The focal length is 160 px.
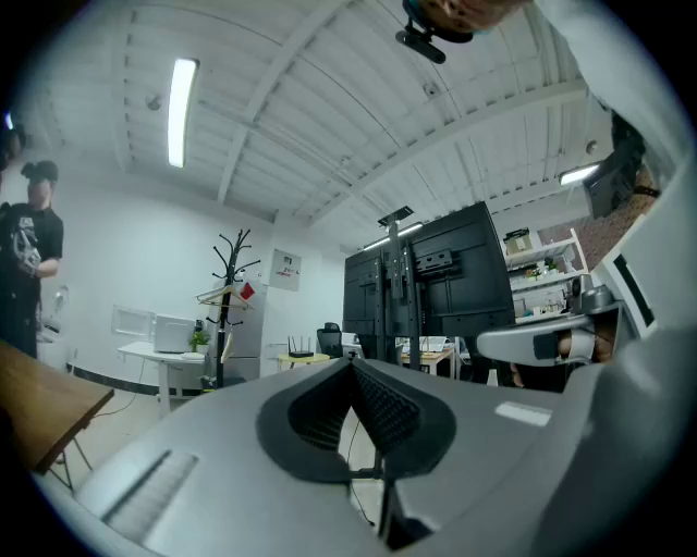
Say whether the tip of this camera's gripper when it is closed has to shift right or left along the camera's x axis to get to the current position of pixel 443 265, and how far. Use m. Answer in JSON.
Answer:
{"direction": "right", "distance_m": 0.461}

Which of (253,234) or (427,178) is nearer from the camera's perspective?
(427,178)

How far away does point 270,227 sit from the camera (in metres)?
2.518

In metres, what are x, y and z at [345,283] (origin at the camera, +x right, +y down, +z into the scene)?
(-0.016, 0.038, 1.446)

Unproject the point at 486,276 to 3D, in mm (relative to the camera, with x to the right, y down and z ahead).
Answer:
(647, -11, 634)

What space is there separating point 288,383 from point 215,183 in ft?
9.559

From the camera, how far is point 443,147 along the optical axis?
140.0cm

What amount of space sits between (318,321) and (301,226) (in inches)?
65.08

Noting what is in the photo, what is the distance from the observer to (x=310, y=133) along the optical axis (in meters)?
1.361

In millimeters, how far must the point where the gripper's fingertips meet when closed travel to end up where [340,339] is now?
2871

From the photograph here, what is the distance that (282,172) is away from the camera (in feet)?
6.021

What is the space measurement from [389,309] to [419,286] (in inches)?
9.58

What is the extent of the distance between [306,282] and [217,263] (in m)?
1.331

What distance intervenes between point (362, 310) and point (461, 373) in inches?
78.02

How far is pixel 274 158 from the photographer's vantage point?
162.0 centimetres

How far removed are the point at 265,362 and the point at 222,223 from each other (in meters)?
2.033

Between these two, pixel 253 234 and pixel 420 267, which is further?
pixel 253 234

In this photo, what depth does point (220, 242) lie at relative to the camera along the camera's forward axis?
1.916 meters

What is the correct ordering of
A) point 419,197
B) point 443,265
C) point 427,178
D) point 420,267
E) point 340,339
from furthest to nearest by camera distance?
point 340,339
point 419,197
point 427,178
point 420,267
point 443,265

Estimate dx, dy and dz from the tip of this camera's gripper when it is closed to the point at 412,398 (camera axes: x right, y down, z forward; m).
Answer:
(0.018, -0.005, -0.055)

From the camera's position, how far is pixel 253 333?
1.575m

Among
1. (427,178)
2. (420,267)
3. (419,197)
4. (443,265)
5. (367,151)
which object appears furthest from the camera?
(419,197)

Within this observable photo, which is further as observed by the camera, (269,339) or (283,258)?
(283,258)

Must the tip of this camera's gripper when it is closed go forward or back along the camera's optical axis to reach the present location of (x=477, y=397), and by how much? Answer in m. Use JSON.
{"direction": "back", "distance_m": 0.064}

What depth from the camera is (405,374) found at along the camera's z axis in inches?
3.15

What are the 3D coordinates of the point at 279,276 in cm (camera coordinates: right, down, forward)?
(-99.3, -3.3, 229.0)

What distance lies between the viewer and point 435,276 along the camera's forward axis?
0.837 meters
